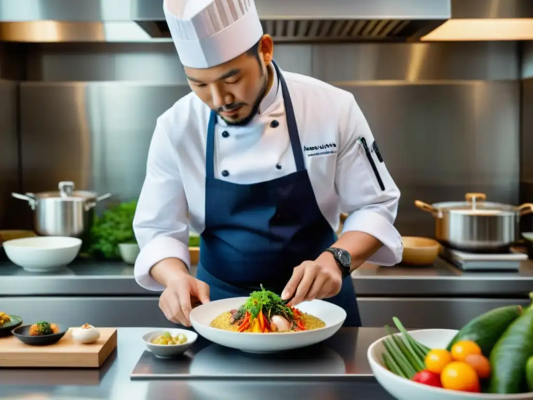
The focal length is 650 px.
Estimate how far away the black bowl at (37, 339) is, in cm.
150.0
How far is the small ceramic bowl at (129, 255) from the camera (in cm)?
302.7
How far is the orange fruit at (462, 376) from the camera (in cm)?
106.1
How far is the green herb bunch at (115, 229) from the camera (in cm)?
317.0
